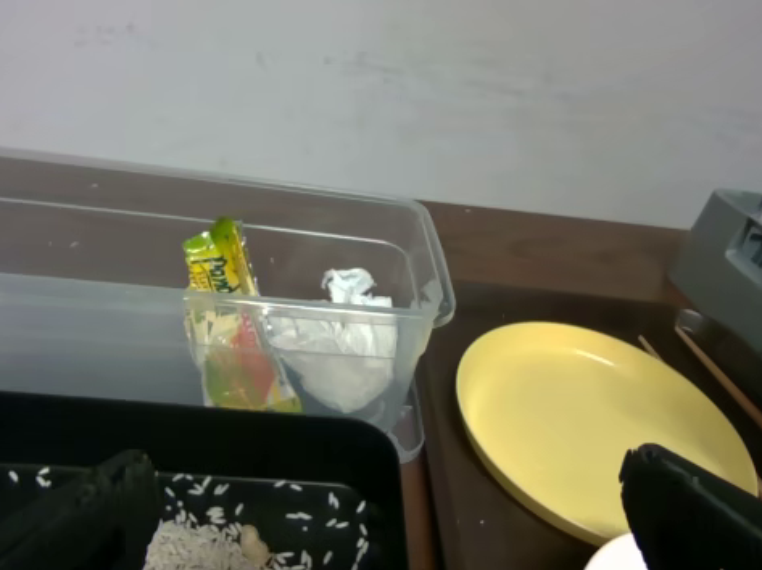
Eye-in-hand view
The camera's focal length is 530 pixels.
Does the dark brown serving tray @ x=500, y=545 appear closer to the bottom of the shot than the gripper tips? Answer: Yes.
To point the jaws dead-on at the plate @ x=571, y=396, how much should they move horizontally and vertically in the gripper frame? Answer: The in-plane displacement from the gripper axis to the plate @ x=571, y=396 amounts to 12.8 cm to the right and 15.4 cm down.
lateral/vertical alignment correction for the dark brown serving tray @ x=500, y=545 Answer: The horizontal and vertical correction to target the dark brown serving tray @ x=500, y=545 is 5.8 cm to the right and 15.9 cm down.
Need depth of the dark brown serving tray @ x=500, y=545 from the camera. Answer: Measured from the camera, the dark brown serving tray @ x=500, y=545 is 26.3 cm away.
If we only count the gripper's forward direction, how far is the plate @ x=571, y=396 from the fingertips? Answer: Projected onto the approach axis, the distance from the fingertips to the plate @ x=571, y=396 comes to 22.4 cm.
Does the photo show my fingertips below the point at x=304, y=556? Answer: No.
